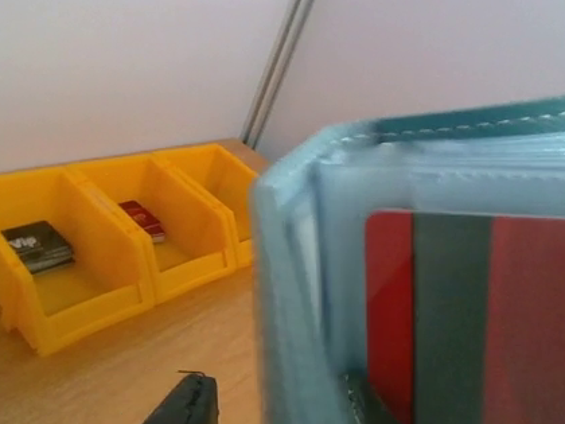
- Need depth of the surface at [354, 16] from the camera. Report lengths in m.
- 0.848 metres
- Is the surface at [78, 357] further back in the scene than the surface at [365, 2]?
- no
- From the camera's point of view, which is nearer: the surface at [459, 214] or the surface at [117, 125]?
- the surface at [459, 214]
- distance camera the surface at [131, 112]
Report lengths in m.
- 0.752 metres
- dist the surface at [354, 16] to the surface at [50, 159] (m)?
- 0.513 metres
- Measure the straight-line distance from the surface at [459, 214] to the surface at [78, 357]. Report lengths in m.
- 0.444 metres
